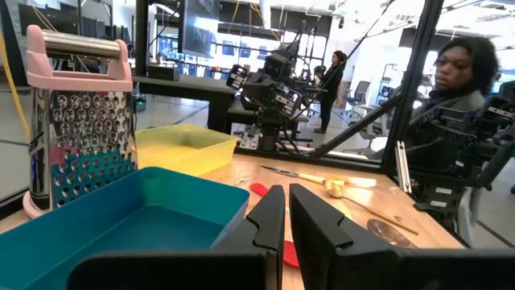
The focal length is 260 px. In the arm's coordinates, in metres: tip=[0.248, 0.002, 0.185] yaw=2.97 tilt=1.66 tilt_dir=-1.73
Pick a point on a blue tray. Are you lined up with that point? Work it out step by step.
Blue tray: pixel (162, 210)
Going straight down, the gripper lands: below the image
Offset right in the image ≈ -0.151 m
Offset up in the image ≈ 0.290 m
Image right, in the arm's axes = (cos(yaw), sin(yaw)) = (cos(2.97), sin(2.97)) = (-0.985, 0.171)
Image up, in the arm's axes = (-sin(yaw), cos(yaw)) = (-0.171, -0.985)
Move = offset right × image right + offset up × image up = -0.151 × (-0.985, 0.171) + 0.290 × (-0.171, -0.985) = (0.099, -0.311) m
Target = tip + move = (0.248, 0.002) + (0.099, -0.311) = (0.347, -0.309) m
Distance to move = √(0.099² + (-0.311)²) = 0.326 m
Lined up (within 0.02 m)? 0.326 ≥ 0.02, so no
